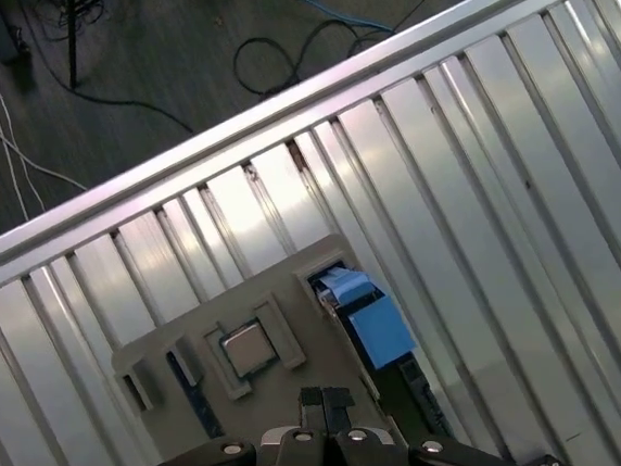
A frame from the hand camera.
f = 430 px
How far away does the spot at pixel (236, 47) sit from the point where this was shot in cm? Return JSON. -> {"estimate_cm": 120.4}
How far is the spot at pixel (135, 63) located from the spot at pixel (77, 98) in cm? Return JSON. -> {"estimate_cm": 18.8}
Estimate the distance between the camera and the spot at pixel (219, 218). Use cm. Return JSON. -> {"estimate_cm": 35.5}
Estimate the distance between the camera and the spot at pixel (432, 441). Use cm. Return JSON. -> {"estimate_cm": 11.3}
